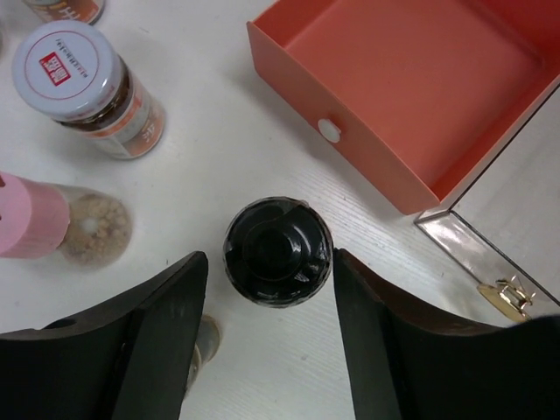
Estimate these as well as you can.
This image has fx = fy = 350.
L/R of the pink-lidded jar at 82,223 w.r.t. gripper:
left
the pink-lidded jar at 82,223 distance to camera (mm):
230
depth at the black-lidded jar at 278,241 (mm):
156
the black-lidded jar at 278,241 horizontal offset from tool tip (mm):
right 4
